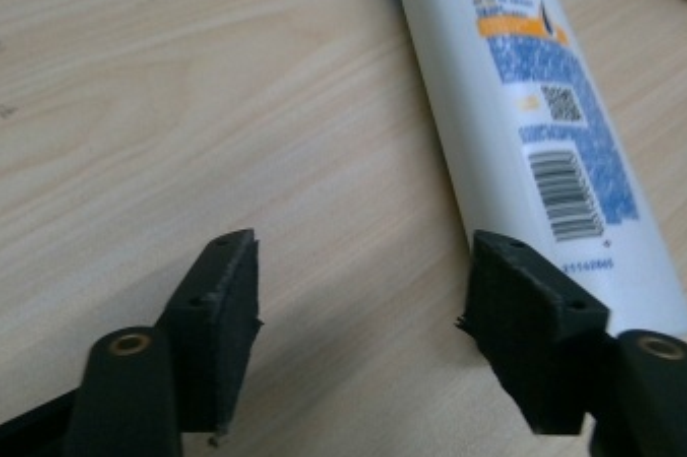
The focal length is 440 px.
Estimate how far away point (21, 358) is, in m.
0.119
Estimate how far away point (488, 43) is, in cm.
13.6
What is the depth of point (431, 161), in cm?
16.1
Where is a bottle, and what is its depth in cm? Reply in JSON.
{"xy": [547, 189], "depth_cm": 11.9}
